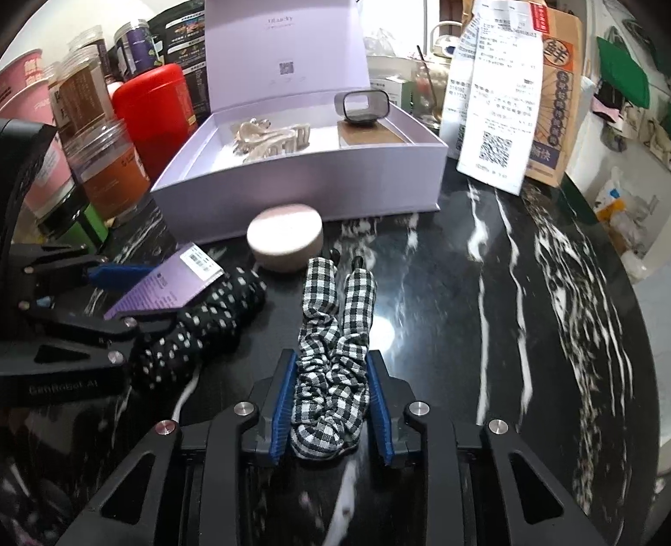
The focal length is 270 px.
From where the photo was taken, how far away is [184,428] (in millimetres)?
66

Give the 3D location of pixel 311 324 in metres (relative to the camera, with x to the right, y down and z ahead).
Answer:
(-0.011, 0.023, 0.119)

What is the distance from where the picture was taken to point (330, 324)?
0.119m

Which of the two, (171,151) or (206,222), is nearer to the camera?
(206,222)

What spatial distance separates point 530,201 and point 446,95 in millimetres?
145

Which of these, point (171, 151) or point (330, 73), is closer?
point (171, 151)

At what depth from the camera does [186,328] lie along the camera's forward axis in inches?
4.83

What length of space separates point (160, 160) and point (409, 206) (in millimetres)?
293

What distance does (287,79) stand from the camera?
289 millimetres

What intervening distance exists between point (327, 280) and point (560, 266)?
0.194 meters

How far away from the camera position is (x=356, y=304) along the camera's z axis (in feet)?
0.402

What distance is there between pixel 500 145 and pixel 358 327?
241 mm

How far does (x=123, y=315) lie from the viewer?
10.2cm

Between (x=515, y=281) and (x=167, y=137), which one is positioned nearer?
(x=515, y=281)

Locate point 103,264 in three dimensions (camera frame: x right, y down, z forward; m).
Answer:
(-0.151, -0.008, 0.126)

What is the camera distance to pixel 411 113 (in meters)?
0.367

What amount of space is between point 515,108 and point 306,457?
326 mm

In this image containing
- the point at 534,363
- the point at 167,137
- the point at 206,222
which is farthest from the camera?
the point at 167,137

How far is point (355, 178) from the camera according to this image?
0.587 ft

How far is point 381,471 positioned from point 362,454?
0.040ft

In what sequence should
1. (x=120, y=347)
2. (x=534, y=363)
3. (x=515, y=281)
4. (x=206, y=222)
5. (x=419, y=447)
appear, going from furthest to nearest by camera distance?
(x=206, y=222), (x=515, y=281), (x=534, y=363), (x=120, y=347), (x=419, y=447)

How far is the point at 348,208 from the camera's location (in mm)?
196

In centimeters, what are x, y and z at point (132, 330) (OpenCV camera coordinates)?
(-9.5, 2.5, 9.7)
